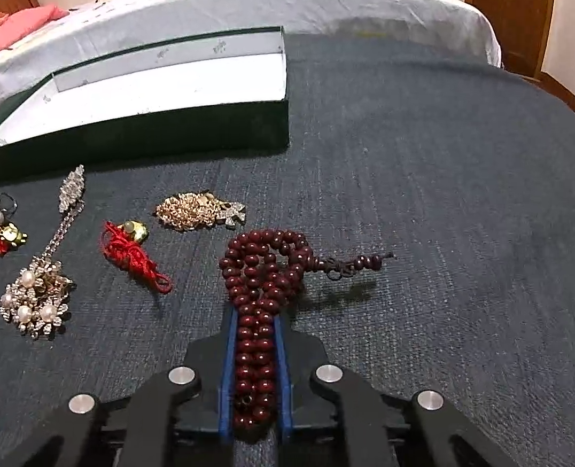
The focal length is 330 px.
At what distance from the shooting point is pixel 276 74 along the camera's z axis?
30.3cm

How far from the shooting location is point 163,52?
0.34 meters

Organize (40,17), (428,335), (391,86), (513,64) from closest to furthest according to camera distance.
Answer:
(428,335)
(391,86)
(40,17)
(513,64)

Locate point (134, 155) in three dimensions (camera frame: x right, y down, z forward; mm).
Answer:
(-109, -57, 214)

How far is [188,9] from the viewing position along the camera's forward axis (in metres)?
0.47

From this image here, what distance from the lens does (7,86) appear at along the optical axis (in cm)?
51.2

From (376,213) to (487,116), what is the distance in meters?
0.18

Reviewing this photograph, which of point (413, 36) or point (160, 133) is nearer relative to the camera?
point (160, 133)

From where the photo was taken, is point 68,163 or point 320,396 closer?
point 320,396

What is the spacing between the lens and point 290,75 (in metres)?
0.30

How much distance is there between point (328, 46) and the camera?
0.40 m

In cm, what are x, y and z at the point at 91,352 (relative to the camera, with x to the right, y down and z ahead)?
(-8.7, 5.5, 12.1)

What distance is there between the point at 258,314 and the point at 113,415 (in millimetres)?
60

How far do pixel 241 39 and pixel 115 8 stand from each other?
0.70 meters

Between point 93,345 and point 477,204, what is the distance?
22.0cm

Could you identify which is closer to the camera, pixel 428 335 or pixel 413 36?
pixel 428 335

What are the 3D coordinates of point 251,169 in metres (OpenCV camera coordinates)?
(-0.022, -0.040, 0.201)

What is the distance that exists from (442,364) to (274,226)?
10.5cm

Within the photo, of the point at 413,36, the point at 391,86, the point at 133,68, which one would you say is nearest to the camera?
the point at 391,86

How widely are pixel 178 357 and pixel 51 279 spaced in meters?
0.09

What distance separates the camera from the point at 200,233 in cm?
16.7

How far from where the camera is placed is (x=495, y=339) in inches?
4.74

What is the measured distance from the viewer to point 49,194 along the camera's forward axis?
0.20 meters
